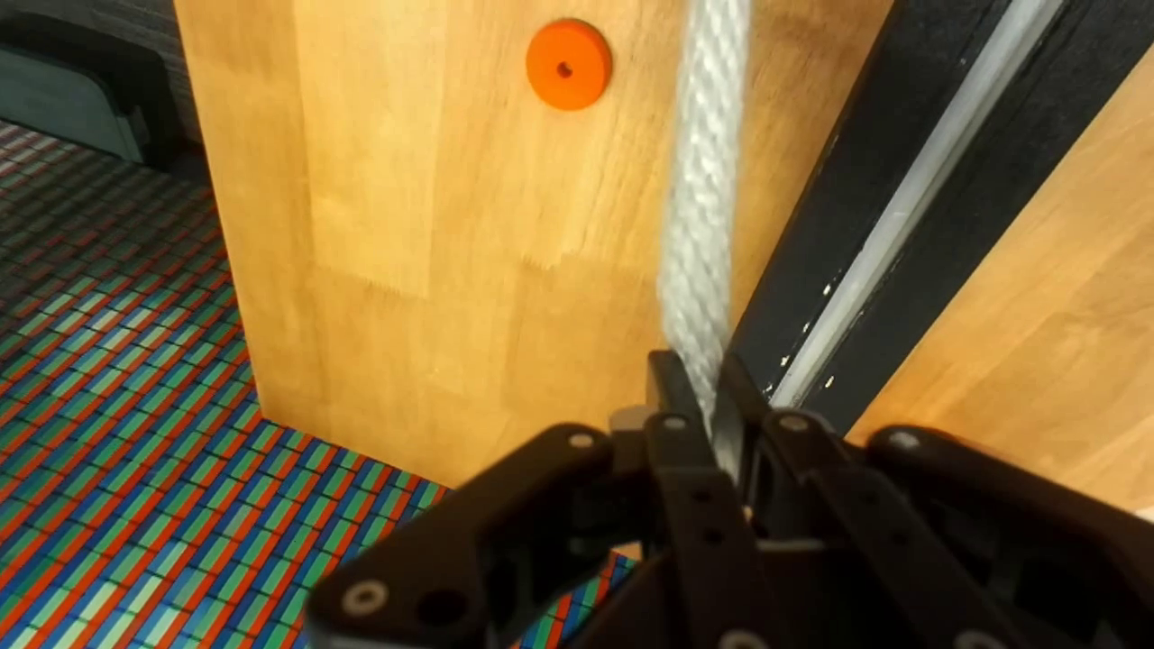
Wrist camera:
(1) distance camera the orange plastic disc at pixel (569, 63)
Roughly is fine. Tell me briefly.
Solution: 29 cm.
